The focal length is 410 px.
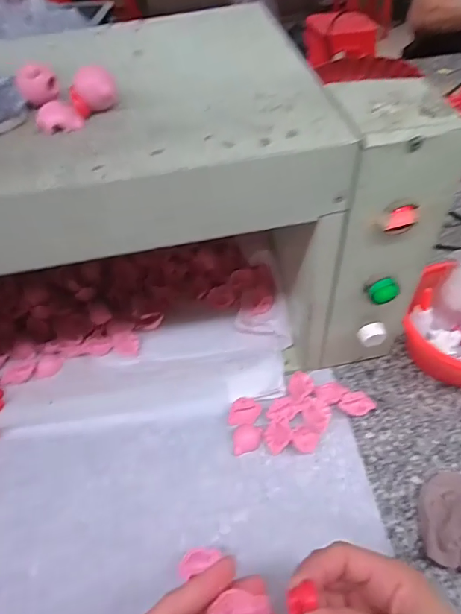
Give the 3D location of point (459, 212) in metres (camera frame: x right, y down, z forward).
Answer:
(0.357, -0.147, 0.644)

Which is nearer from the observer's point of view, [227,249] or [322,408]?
[322,408]

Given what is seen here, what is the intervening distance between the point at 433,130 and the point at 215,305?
0.316m

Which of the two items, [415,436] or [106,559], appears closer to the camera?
[106,559]

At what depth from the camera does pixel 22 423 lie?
456 millimetres

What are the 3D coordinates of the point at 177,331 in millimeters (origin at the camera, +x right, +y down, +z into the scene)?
(-65, 29, 504)

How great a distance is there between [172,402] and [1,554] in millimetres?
206

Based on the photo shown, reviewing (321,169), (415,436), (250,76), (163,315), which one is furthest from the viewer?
(163,315)

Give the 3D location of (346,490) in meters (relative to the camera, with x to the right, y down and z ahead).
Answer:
(0.113, 0.179, 0.402)

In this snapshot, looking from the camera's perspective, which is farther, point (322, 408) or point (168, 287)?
point (168, 287)

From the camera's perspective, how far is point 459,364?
1.367 feet

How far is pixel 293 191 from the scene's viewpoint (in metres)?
0.285

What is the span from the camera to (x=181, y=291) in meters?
0.542

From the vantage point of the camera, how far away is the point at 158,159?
0.264 m

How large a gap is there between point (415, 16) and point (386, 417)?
1.070 metres

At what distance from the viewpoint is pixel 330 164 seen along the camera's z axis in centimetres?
27.8

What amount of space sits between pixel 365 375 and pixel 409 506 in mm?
141

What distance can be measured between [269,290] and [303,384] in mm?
122

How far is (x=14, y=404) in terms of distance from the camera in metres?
0.465

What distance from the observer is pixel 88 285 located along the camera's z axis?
51.7cm

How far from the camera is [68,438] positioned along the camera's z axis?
44.2 centimetres

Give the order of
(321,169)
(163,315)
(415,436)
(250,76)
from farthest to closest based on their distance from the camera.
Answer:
(163,315) → (415,436) → (250,76) → (321,169)

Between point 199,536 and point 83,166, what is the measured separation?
33.2 centimetres
